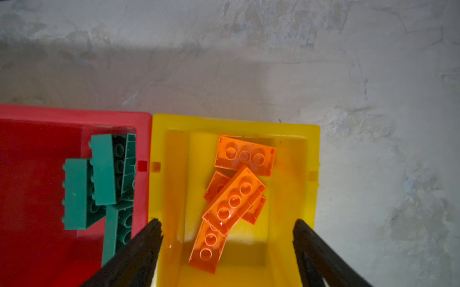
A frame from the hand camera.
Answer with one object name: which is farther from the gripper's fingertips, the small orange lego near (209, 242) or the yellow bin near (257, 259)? The yellow bin
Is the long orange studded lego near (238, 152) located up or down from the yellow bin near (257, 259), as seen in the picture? Up
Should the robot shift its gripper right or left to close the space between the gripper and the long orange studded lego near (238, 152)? Right
